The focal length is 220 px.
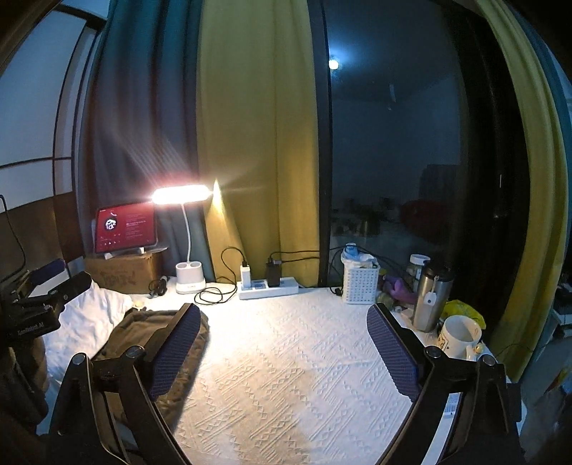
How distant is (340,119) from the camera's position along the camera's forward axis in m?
0.589

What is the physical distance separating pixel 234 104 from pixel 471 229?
90.3 centimetres

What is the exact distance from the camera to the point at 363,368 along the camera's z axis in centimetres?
37.1

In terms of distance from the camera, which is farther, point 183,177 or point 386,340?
point 183,177

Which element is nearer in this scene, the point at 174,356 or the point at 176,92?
the point at 174,356

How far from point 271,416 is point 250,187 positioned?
552mm

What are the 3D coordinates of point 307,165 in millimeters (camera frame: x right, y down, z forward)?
(58, -200, 526)

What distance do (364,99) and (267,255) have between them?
61.8cm

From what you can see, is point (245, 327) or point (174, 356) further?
point (245, 327)

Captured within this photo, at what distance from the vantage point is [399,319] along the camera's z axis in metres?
0.502

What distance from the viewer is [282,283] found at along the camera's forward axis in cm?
68.6

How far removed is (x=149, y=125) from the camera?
0.506m

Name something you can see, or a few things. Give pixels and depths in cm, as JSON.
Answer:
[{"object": "white textured bedspread", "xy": [286, 375], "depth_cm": 37.2}]

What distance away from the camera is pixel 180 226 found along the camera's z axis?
2.136 feet

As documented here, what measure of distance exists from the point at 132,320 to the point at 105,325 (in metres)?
0.090

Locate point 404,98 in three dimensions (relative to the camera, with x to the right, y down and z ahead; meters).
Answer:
(0.446, -0.546, 0.596)

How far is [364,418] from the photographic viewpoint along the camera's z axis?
0.859 ft

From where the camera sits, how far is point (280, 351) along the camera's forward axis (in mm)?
437
